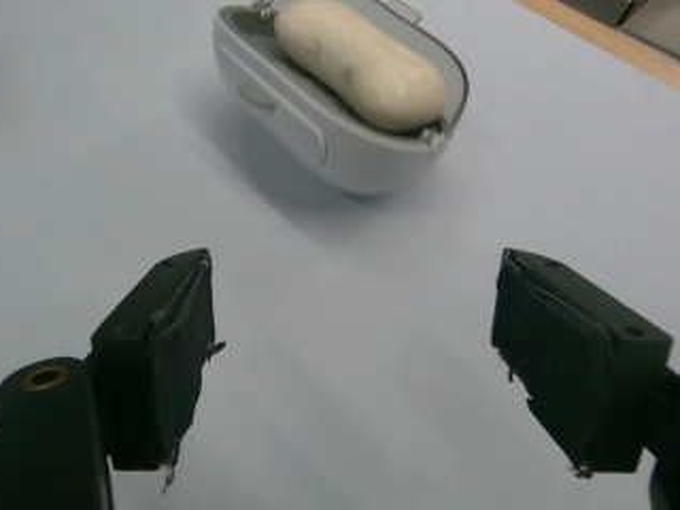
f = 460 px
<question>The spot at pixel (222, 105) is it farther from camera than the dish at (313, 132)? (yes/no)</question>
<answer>Yes</answer>
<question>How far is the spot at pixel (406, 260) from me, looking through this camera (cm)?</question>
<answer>The camera is 22.2 centimetres from the spot at pixel (406, 260).</answer>
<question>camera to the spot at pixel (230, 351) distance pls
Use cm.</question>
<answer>It's about 19.3 centimetres away.</answer>
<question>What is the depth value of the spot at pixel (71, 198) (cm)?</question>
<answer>Estimated at 22.4 centimetres.</answer>
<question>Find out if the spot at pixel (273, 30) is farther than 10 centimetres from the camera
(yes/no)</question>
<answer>Yes</answer>
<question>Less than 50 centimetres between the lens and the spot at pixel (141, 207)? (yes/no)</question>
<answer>Yes</answer>
